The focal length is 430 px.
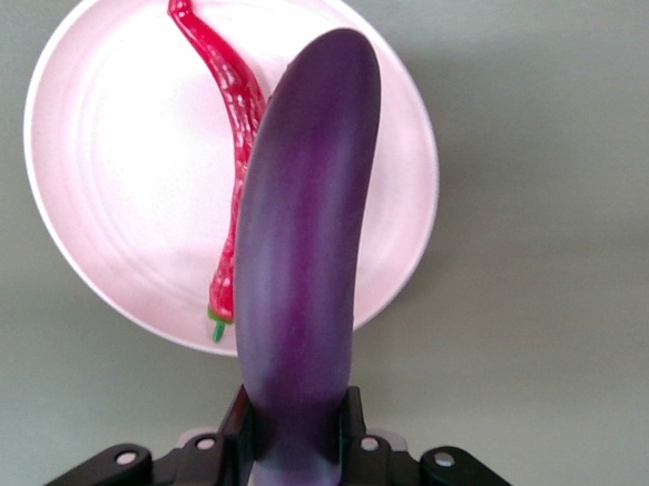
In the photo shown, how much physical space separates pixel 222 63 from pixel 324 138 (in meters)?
0.11

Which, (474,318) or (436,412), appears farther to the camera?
(436,412)

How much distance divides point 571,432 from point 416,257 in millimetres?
204

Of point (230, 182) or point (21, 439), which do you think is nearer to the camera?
point (230, 182)

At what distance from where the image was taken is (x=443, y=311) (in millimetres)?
266

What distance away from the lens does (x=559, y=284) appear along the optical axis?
25.4 cm

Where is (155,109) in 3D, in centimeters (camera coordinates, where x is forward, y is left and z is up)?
(21.1, 8.3, 6.6)

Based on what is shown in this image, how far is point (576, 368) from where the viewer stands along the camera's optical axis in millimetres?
281

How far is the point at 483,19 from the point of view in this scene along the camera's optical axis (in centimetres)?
19.5

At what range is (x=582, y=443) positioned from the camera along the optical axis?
1.023 feet

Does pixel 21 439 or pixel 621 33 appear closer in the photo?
pixel 621 33

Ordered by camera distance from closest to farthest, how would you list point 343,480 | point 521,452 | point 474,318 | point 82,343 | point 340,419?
1. point 343,480
2. point 340,419
3. point 474,318
4. point 82,343
5. point 521,452

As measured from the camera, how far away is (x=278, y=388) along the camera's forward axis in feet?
0.41

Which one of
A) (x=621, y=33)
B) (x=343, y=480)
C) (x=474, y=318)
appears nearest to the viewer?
(x=343, y=480)

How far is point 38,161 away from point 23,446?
0.26 m

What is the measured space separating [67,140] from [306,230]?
0.16 m

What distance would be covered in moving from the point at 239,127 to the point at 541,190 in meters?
0.16

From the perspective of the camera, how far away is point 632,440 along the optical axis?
1.013 ft

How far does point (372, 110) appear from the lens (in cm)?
12.5

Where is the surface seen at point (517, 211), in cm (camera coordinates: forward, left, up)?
(23.5, -10.5, 1.7)

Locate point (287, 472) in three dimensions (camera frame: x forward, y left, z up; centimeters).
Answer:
(13.4, 1.2, -7.2)

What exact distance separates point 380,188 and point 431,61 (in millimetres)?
64

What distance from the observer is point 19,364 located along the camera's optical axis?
298 millimetres
